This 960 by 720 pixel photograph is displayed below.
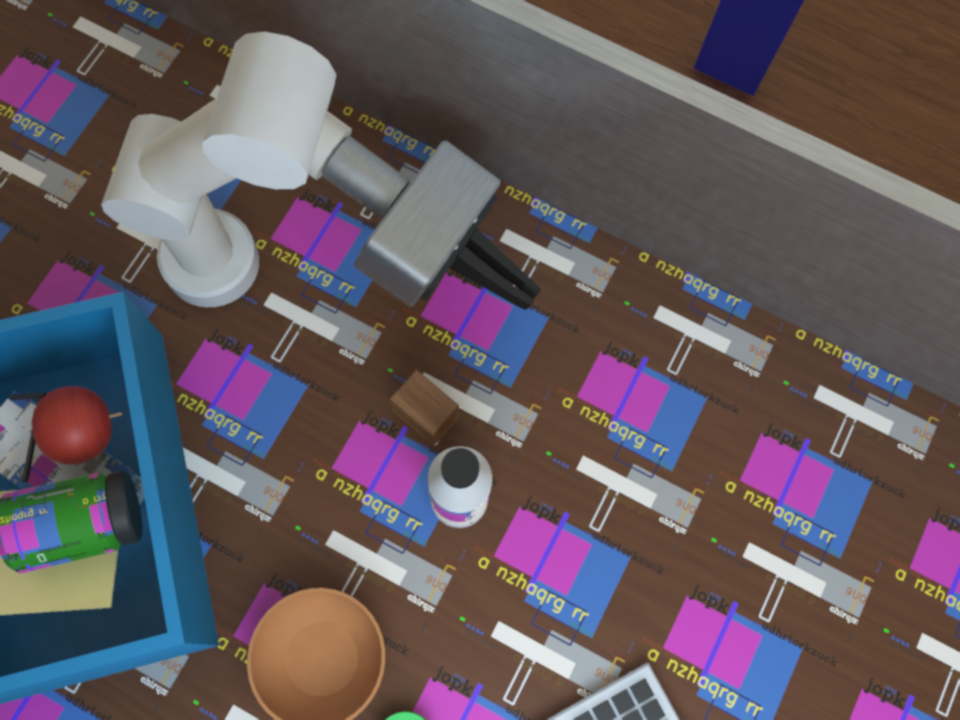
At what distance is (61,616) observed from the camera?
887 mm

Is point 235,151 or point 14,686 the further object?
point 14,686

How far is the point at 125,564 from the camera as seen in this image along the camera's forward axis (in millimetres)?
901

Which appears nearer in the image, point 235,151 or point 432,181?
point 235,151

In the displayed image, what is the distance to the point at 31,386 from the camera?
3.106 ft

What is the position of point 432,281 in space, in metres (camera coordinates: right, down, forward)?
(-0.041, -0.067, 0.853)

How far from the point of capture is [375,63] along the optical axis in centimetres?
93.8

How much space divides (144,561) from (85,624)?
72mm

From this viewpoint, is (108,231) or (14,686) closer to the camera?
(14,686)

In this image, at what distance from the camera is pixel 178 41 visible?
1062 mm

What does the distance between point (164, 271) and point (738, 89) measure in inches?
55.74

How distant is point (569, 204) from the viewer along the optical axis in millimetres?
997

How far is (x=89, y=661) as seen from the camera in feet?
2.511

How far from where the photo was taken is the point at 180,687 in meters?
0.875

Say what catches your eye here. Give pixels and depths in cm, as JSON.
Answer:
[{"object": "jar", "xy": [68, 520], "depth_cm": 76.9}, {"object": "block", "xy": [425, 407], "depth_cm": 90.0}]

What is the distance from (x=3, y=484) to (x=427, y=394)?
402mm

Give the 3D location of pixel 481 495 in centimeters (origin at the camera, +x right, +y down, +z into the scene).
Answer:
(0.1, 11.0, 80.9)

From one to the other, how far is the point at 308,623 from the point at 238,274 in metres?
0.332
